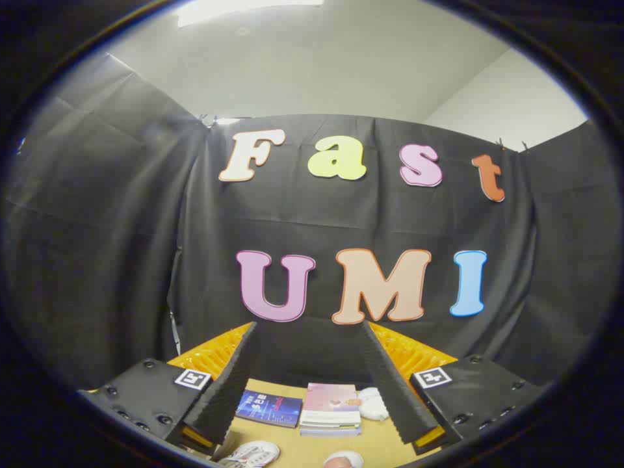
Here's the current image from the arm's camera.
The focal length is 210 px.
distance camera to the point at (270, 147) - 951 mm
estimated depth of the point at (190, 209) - 928 mm
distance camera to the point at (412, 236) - 762 mm
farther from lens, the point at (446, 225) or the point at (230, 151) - the point at (230, 151)
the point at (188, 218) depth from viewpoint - 914 mm
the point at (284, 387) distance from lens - 596 mm
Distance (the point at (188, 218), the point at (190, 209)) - 55 mm
